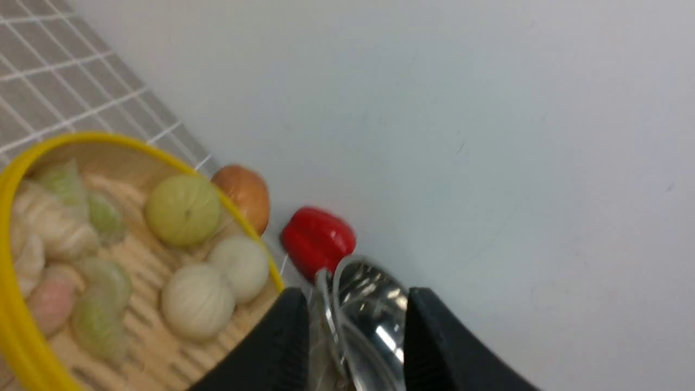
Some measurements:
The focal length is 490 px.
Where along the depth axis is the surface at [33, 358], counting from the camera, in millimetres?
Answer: 201 millimetres
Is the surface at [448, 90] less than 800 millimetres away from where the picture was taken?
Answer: yes
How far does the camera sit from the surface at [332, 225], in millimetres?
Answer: 588 millimetres
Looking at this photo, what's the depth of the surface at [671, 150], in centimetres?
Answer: 55.1 centimetres
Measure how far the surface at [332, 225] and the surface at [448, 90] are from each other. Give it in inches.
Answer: 8.1 inches
